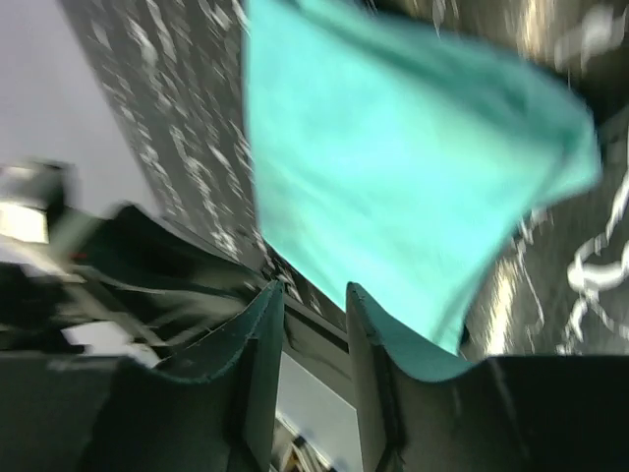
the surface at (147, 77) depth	44 cm.
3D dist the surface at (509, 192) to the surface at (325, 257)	17 cm.
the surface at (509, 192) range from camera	17 cm.
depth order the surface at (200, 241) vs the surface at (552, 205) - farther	The surface at (200, 241).
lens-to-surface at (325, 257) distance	32 cm.
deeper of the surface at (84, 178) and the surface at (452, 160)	The surface at (84, 178).
